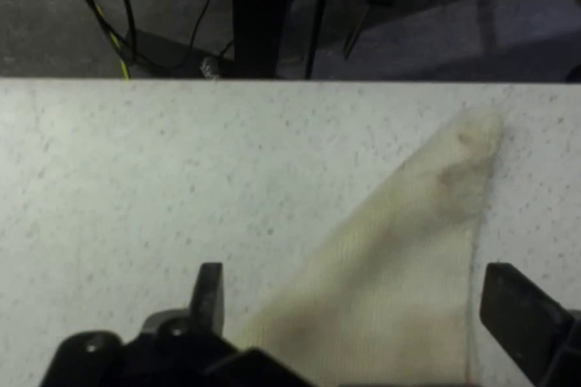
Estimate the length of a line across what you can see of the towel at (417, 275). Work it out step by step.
Real span ~ 7.4 cm
Edges: (351, 213), (472, 327)
Apparent span = sqrt((472 - 351)**2 + (327 - 213)**2) = 166 px
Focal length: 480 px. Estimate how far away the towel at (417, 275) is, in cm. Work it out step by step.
Depth = focal length * real span / apparent span = 480 * 7.4 / 166 = 21.4 cm
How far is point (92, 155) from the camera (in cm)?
22.0
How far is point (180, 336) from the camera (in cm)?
11.1
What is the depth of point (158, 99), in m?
0.223
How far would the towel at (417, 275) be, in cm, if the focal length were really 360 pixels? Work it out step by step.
Depth = focal length * real span / apparent span = 360 * 7.4 / 166 = 16.0 cm
